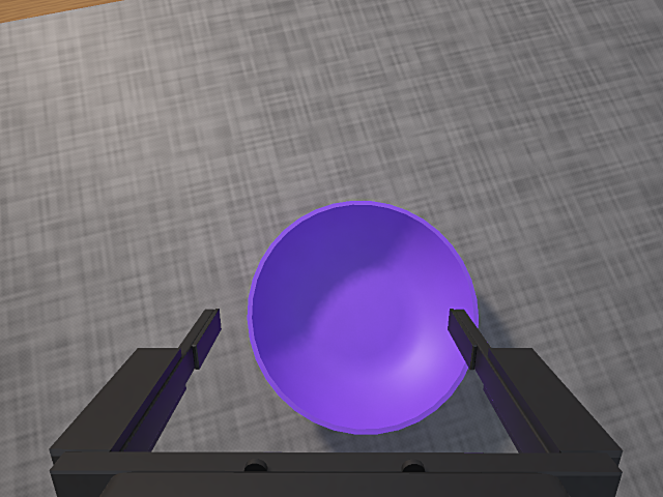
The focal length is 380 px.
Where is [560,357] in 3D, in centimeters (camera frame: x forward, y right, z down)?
(28.0, 16.7, 7.9)

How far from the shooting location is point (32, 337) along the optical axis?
0.893ft

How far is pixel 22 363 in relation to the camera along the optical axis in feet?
0.878

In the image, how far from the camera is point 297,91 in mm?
331

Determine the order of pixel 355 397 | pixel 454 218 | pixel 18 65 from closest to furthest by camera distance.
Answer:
pixel 355 397 < pixel 454 218 < pixel 18 65

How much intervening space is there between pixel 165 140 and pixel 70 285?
132 millimetres

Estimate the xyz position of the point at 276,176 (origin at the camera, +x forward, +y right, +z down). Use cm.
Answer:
(31.0, -4.5, -5.8)

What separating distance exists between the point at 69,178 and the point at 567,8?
1.528 feet

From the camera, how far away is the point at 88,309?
0.914ft

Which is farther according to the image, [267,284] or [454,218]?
[454,218]

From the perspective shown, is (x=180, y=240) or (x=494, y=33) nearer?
(x=180, y=240)

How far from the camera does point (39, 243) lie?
0.290 meters

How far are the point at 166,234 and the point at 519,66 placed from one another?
336 mm

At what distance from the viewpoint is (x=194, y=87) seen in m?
0.329

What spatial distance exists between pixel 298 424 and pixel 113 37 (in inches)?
14.10

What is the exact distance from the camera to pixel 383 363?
27.1 cm

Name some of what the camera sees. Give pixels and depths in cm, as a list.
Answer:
- bowl (359, 317): 27.9 cm

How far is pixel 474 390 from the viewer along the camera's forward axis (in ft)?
0.892
